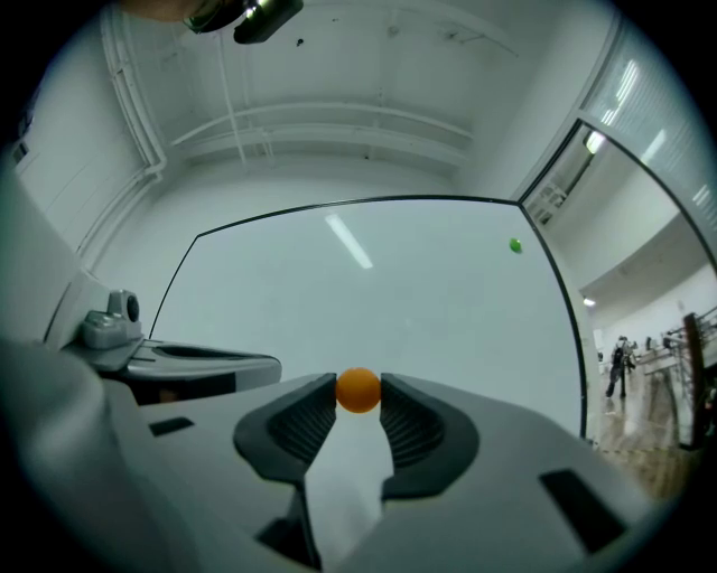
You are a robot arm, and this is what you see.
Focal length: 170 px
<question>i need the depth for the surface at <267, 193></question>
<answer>132.2 cm, roughly.</answer>
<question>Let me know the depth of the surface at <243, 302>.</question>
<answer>The depth is 32.9 cm.</answer>
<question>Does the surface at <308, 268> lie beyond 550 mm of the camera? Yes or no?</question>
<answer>no</answer>
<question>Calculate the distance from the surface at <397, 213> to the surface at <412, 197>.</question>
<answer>Just about 7.5 cm.</answer>
